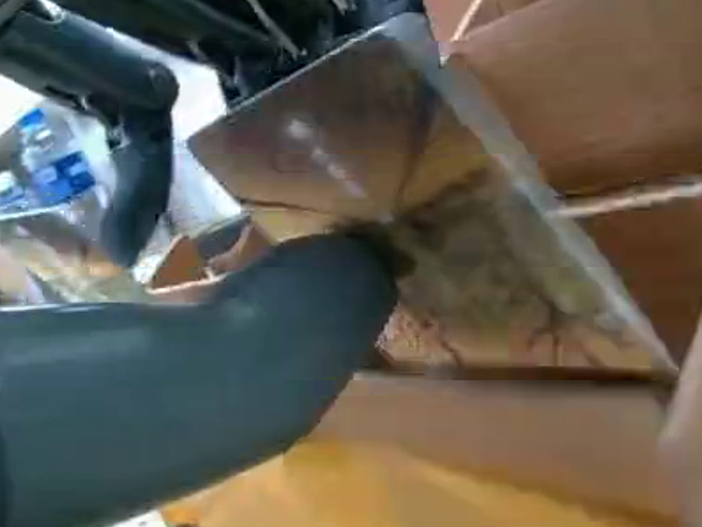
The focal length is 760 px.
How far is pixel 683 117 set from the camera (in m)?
0.19

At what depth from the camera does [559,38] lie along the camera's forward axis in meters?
0.20

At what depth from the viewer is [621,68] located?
0.20 meters

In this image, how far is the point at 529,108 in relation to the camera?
216 millimetres

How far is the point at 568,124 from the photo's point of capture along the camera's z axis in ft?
0.70

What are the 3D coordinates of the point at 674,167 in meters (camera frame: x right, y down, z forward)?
(0.088, -0.026, 0.204)

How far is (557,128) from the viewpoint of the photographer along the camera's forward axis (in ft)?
0.71

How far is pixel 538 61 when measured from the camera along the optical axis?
0.678 ft

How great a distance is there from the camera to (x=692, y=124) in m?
0.19

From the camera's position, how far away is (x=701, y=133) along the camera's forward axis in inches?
7.63
